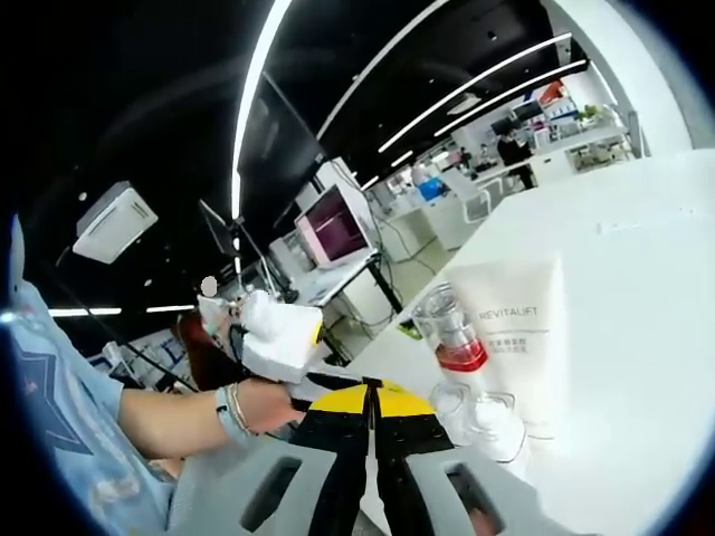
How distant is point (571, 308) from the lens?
0.780 feet

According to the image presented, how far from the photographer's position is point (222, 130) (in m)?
1.664

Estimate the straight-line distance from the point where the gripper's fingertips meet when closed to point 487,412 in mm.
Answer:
59

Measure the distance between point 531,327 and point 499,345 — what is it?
2.2 cm

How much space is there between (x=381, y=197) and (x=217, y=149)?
130.01 inches

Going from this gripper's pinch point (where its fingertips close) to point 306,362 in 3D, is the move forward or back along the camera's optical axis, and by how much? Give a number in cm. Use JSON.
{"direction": "forward", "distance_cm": 6.3}

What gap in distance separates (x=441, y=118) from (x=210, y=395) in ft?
17.555

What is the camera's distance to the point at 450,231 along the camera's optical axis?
2831mm

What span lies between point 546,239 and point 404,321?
15.14 inches

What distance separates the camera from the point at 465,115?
12.163 feet

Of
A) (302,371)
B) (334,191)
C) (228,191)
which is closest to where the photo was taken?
(302,371)

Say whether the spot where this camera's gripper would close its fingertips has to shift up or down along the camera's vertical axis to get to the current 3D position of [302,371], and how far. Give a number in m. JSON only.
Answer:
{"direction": "down", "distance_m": 0.023}

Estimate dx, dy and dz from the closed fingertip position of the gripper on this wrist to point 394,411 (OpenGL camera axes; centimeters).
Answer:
(-0.2, 0.0, 3.9)

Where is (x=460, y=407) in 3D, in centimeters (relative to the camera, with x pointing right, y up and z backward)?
(5.0, -7.2, -11.4)

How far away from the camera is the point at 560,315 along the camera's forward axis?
8.1 centimetres

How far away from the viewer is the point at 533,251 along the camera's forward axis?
42.6cm

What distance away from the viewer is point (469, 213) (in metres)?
2.139

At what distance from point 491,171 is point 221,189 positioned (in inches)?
132.91

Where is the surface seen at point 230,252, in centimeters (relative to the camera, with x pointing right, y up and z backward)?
(-78.5, 14.8, -113.2)

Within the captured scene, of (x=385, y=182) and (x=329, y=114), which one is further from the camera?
(x=385, y=182)

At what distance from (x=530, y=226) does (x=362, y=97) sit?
345.8cm

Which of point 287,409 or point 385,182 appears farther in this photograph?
point 385,182

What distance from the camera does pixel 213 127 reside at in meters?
1.558

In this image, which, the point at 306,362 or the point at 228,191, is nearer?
the point at 306,362

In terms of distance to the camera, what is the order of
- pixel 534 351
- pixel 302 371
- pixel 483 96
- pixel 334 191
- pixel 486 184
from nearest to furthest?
pixel 534 351, pixel 302 371, pixel 334 191, pixel 486 184, pixel 483 96

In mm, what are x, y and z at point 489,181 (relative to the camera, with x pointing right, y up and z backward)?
(1236, 1037, -2123)

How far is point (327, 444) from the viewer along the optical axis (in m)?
0.064
